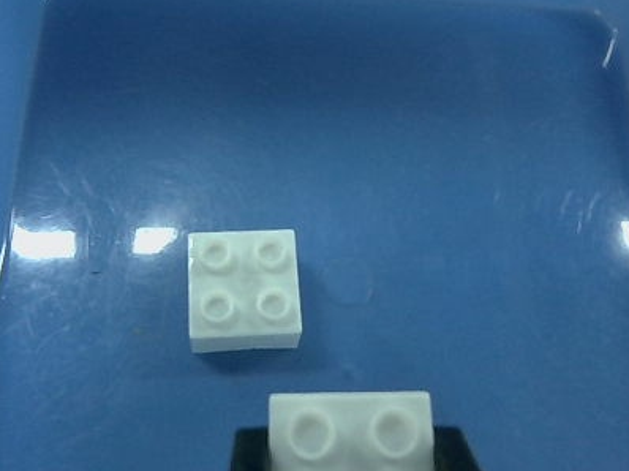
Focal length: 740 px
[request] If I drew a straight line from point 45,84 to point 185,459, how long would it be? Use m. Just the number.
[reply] 0.136
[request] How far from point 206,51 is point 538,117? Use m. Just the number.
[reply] 0.123
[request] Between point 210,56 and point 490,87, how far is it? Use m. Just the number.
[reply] 0.103
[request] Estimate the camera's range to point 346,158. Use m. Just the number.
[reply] 0.254
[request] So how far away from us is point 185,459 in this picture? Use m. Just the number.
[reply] 0.213
